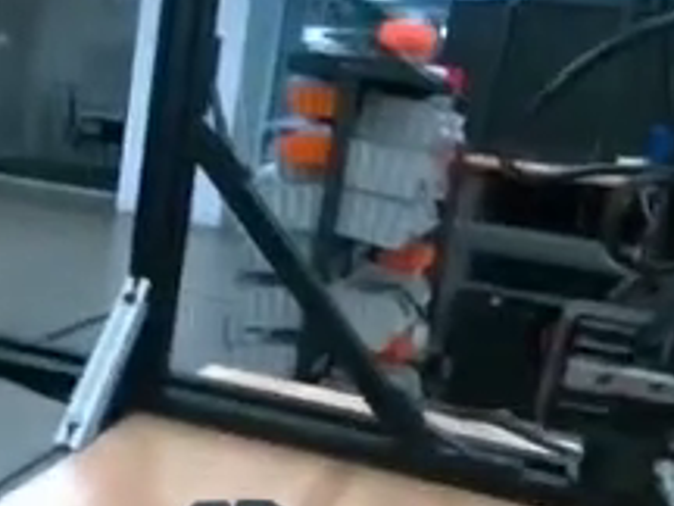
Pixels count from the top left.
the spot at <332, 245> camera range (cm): 232.9
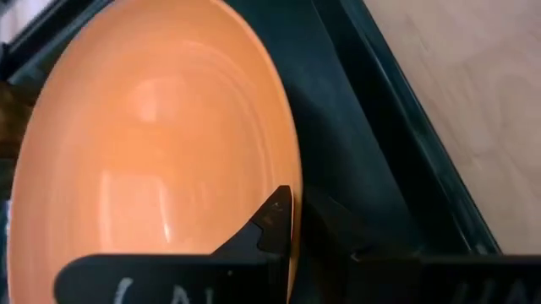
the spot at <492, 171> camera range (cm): 10.6
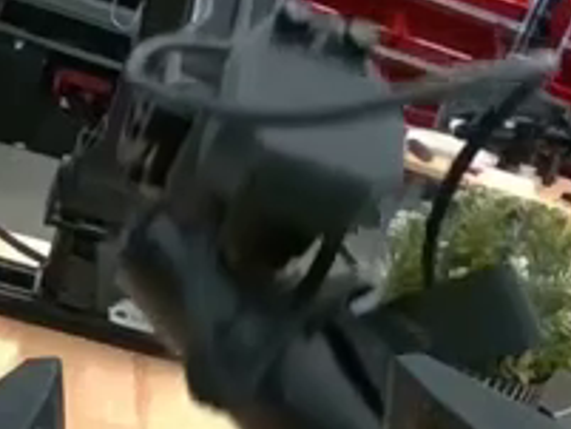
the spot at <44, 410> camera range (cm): 8.6
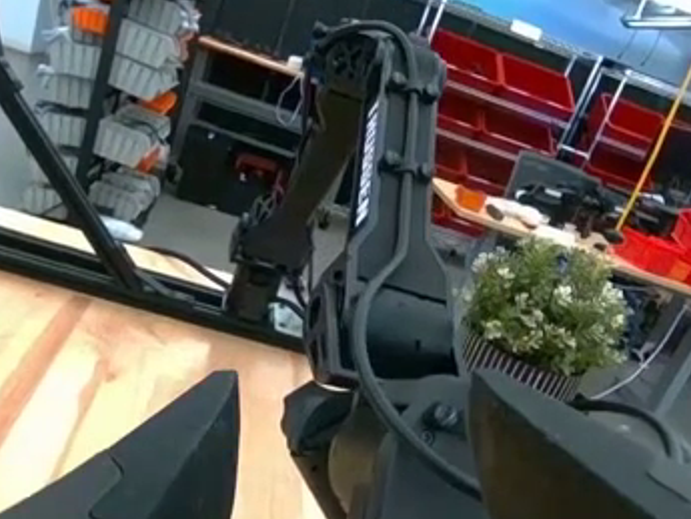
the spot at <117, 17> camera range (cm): 200.4
